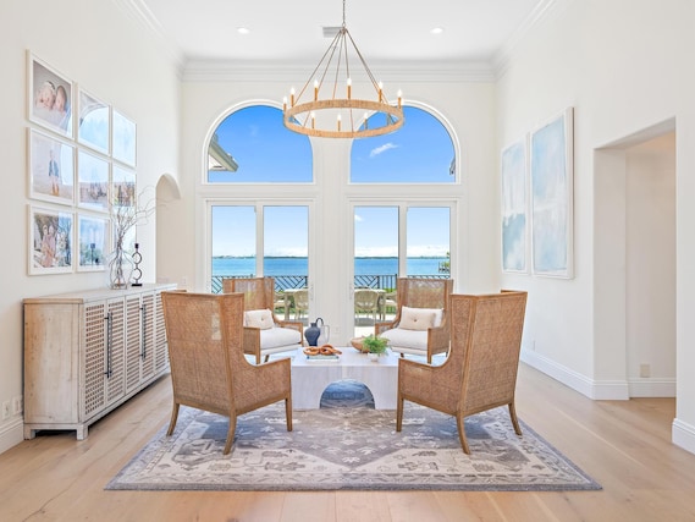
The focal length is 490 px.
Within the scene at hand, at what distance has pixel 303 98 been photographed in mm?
6937

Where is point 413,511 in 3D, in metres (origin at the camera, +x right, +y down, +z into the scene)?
(0.34, 1.29, 2.52)

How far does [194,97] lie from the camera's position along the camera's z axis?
691 centimetres

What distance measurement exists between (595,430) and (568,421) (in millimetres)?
249

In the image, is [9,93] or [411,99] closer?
[9,93]

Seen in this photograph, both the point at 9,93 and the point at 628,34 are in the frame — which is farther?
the point at 628,34

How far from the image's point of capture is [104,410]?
3725mm

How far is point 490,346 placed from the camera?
3.39m

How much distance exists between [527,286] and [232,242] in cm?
406

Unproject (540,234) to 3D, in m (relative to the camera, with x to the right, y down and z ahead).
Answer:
(2.15, -0.30, 5.52)

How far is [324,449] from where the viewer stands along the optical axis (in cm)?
330

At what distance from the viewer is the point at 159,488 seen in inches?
107

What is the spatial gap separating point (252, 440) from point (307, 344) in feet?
6.04

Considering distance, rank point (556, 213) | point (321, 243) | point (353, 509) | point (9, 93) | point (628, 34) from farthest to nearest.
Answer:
point (321, 243) > point (556, 213) > point (628, 34) > point (9, 93) > point (353, 509)

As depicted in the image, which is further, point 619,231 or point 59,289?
point 619,231

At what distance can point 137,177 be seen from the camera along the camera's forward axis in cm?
536

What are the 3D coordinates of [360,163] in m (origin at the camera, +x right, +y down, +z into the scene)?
(0.19, -1.43, 7.18)

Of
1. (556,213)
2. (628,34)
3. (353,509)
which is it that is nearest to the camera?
(353,509)

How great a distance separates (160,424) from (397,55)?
541cm

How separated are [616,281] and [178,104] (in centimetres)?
583

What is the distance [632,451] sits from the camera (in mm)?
3308

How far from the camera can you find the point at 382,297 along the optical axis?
713 cm

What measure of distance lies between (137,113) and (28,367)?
3122mm
